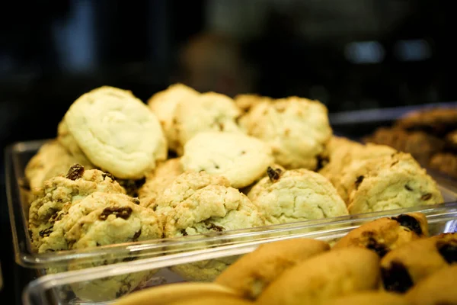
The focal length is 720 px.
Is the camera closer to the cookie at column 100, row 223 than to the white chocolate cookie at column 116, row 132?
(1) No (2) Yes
2
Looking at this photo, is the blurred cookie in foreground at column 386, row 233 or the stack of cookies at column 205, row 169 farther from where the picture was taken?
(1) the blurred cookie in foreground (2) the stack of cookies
2
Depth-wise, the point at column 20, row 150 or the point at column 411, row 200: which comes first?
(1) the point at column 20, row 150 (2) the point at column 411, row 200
2
